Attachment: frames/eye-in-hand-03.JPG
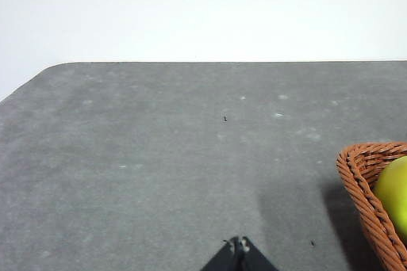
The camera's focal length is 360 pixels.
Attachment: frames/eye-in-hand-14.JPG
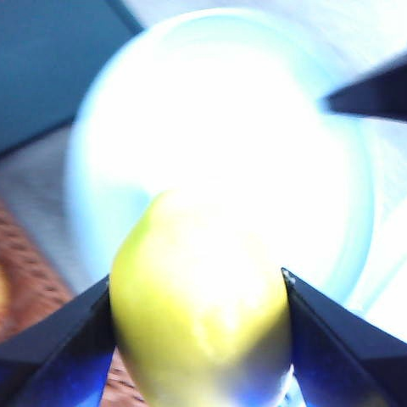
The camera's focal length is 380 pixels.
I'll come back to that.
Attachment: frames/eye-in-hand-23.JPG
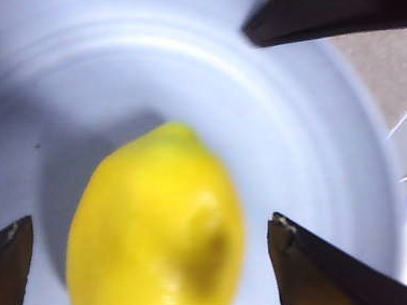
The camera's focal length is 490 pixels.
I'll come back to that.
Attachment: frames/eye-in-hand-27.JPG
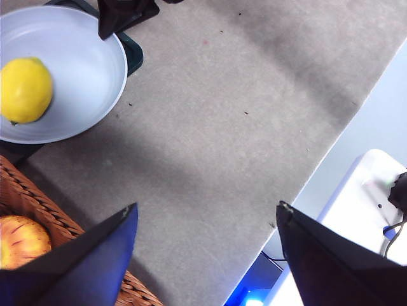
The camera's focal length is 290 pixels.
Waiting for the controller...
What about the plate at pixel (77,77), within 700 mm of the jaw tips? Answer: Yes
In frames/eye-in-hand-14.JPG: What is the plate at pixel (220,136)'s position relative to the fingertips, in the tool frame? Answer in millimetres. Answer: Roughly 12 mm to the right, 29 mm up and 114 mm forward.
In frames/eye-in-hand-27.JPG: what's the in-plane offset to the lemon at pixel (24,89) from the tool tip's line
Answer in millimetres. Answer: Translate 208 mm to the left and 24 mm up.
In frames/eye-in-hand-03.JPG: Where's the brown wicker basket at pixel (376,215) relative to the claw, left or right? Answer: Right, as far as I can tell.
